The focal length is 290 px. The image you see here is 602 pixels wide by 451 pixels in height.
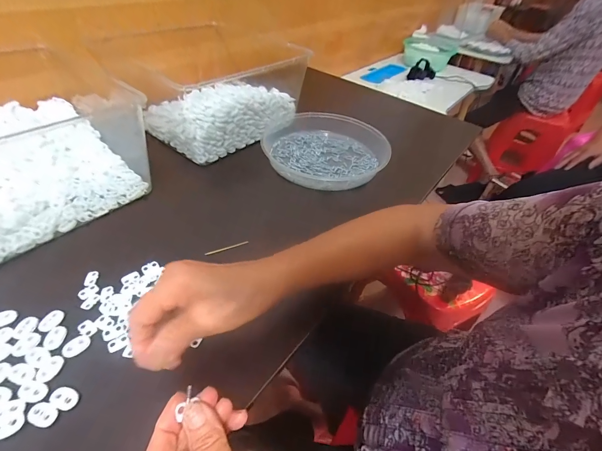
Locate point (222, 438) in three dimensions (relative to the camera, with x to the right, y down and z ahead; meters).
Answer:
(-0.053, 0.144, 0.199)

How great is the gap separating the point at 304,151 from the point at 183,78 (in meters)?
0.40

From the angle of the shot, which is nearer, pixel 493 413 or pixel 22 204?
pixel 493 413

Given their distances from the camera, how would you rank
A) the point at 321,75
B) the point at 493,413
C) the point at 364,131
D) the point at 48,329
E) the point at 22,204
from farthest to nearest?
the point at 321,75
the point at 364,131
the point at 22,204
the point at 48,329
the point at 493,413

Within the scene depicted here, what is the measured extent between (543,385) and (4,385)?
1.398ft

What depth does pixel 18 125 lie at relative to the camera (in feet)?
1.48

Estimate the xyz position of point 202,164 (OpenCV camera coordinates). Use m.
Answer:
(-0.176, -0.109, 0.526)

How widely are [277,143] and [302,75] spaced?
364mm

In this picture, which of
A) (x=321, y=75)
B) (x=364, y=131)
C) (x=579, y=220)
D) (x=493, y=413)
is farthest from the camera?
(x=321, y=75)

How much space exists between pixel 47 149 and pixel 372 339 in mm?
620

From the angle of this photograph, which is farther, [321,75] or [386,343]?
[321,75]

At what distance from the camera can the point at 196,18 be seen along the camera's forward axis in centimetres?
67.4

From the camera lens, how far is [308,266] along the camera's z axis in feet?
0.85

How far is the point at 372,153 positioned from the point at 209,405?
495mm

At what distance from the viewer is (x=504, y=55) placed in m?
1.48

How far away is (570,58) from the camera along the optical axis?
1411 millimetres

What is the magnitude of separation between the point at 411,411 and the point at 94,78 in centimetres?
74.6

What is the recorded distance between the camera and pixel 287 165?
0.53 m

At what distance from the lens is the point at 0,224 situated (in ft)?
1.16

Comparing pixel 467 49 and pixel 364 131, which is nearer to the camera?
pixel 364 131

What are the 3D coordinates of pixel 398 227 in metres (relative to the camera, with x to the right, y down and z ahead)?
(0.105, 0.002, 0.317)

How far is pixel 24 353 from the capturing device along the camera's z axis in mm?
275

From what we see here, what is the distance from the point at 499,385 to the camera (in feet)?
0.75
